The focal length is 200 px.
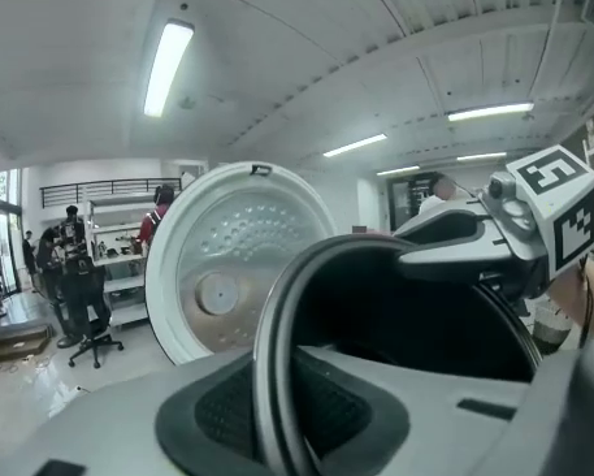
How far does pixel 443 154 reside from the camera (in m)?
4.966

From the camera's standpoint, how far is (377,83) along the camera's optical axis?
223.8 cm

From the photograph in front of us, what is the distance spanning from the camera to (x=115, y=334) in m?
1.865

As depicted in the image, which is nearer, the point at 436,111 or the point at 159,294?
the point at 159,294

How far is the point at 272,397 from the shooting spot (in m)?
0.069

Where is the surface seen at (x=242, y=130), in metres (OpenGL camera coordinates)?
(-0.962, 1.980, -3.290)

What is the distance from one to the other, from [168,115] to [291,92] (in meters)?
1.781

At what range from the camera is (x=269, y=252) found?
24.7 cm

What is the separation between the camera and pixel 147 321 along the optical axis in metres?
2.354

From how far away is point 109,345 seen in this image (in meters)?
1.615

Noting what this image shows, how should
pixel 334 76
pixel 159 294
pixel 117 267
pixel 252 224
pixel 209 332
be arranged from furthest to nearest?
pixel 117 267 → pixel 334 76 → pixel 252 224 → pixel 209 332 → pixel 159 294

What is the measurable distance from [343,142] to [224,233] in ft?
15.899

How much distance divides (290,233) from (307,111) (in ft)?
10.985

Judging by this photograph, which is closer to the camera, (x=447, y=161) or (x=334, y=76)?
(x=334, y=76)

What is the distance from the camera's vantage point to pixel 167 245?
158 mm

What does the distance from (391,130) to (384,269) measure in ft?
15.259

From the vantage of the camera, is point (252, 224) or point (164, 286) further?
point (252, 224)

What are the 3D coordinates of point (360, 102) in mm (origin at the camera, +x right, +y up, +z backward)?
(1013, 2115, -2713)

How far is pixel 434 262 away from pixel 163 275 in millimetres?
242

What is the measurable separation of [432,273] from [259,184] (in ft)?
0.681

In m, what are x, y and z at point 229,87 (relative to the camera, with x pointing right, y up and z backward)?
(-0.801, 1.904, -2.064)

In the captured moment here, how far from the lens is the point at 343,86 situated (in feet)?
7.594

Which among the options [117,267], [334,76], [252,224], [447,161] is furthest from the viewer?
[447,161]
